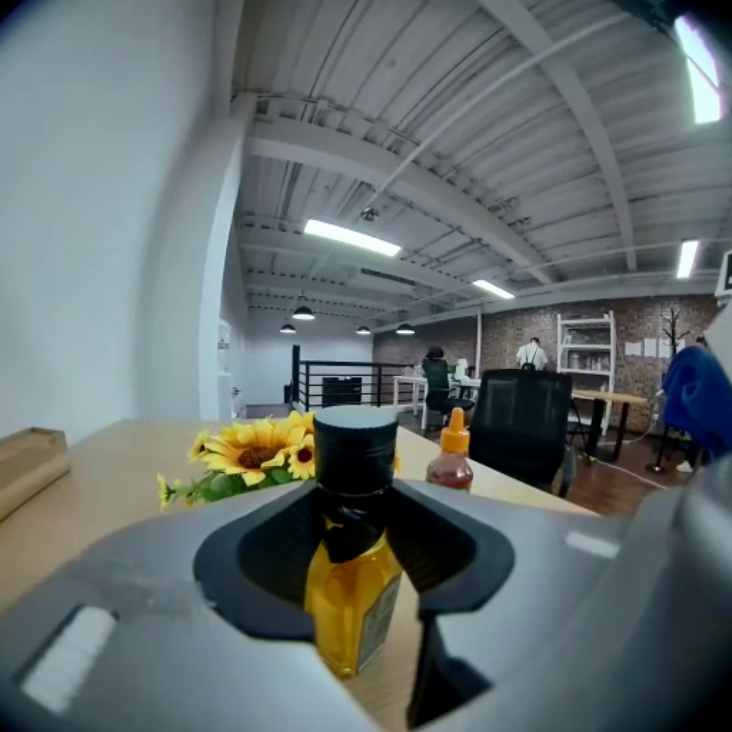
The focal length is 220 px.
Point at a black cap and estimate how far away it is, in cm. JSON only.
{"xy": [356, 438], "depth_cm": 8.6}
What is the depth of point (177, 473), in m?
0.345
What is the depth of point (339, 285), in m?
4.666
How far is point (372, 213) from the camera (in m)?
1.794
